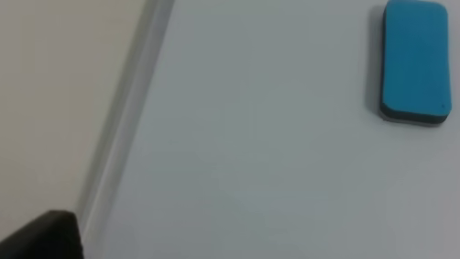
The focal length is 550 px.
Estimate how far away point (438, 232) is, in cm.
35.8
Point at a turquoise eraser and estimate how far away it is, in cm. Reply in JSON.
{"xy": [414, 95], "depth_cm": 40.4}
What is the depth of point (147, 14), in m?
0.454
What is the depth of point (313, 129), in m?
0.397
